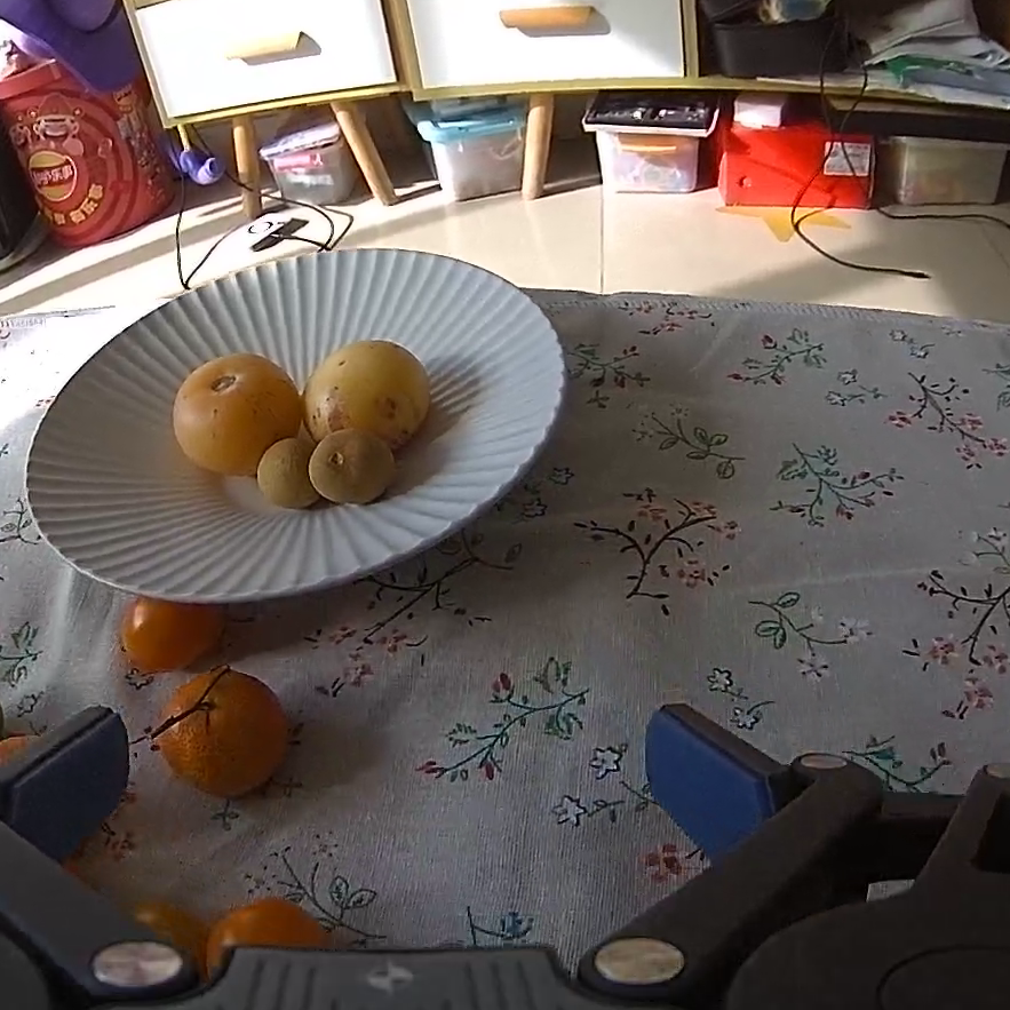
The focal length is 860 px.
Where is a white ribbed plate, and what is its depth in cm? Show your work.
Position in the image: (110, 486)
Edges: (36, 523), (553, 330)
Span in pixels = √((553 − 36)² + (523 − 330)²) = 552 px
True span ≈ 20.3 cm
Depth = focal length × true span / span in pixels = 860 × 20.3 / 552 = 31.6 cm
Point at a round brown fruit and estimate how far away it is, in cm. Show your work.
Position in the image: (237, 404)
Edges: (188, 458), (280, 367)
Span in pixels = √((280 − 188)² + (458 − 367)²) = 129 px
True span ≈ 4.9 cm
Depth = focal length × true span / span in pixels = 860 × 4.9 / 129 = 32.7 cm
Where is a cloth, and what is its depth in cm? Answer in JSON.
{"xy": [917, 548], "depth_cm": 25.4}
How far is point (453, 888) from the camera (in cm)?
20.8
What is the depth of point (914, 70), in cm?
83.3
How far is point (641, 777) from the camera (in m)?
0.217
